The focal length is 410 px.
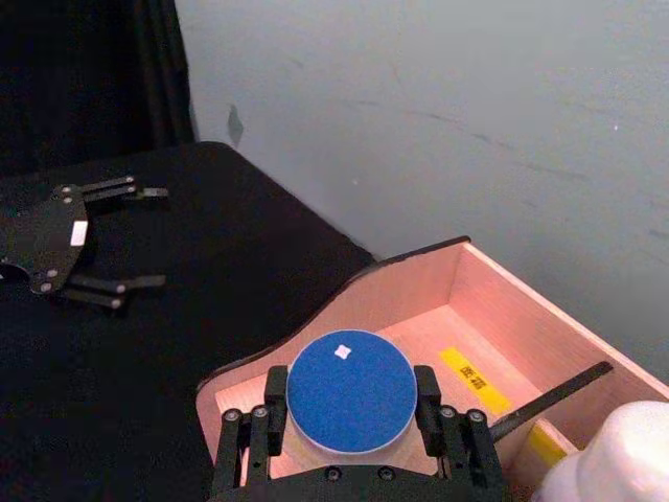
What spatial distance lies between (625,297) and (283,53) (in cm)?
44.7

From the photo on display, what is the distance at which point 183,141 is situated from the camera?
2.930ft

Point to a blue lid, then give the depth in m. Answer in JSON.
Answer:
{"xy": [350, 389], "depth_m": 0.147}

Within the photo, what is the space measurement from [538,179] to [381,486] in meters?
0.26

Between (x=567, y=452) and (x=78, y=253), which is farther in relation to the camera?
(x=78, y=253)

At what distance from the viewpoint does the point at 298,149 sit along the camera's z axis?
1.846 ft

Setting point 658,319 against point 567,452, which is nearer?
point 567,452

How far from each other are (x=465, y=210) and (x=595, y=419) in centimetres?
18.9

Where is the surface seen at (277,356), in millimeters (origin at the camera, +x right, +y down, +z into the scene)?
(-32, 62, 244)

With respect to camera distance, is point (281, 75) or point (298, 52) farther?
point (281, 75)

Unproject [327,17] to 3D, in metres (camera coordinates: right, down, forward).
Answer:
(-0.004, -0.240, 0.419)

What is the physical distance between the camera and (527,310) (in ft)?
0.77

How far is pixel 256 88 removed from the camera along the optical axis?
0.61 meters

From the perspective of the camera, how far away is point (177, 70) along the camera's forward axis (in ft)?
2.66

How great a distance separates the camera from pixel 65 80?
73.1 centimetres

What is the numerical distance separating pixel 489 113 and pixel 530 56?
47 mm

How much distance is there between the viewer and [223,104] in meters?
0.74

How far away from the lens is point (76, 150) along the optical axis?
0.79 meters
